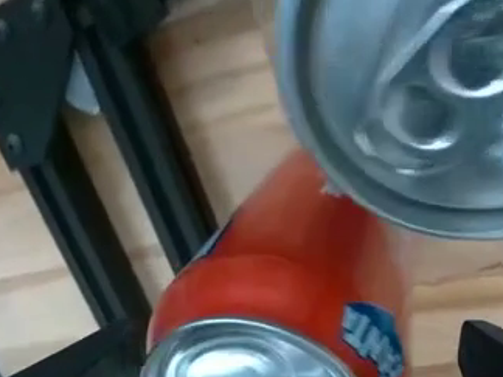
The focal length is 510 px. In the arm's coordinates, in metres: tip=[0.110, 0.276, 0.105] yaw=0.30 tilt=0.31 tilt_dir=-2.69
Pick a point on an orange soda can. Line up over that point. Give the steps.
Orange soda can: pixel (278, 366)
Where the gripper would land: (303, 341)
Error right in the image ≈ -0.003 m
Error up in the image ≈ 0.000 m
Image right, in the arm's axes = (cos(yaw), sin(yaw)) = (cos(0.30), sin(0.30)) = (0.955, 0.296)
Image up, in the arm's axes = (-sin(yaw), cos(yaw)) = (-0.296, 0.955)
Move = error right * image right + error up * image up = -0.003 * (0.955, 0.296) + 0.000 * (-0.296, 0.955) = (-0.003, -0.001) m
New position = tip + move = (0.110, 0.276) + (-0.003, -0.001) = (0.107, 0.275) m
Length of the move = sqrt((-0.003)^2 + (-0.001)^2) = 0.003 m
Lined up to begin with (within 0.02 m)? 0.003 < 0.02, so yes
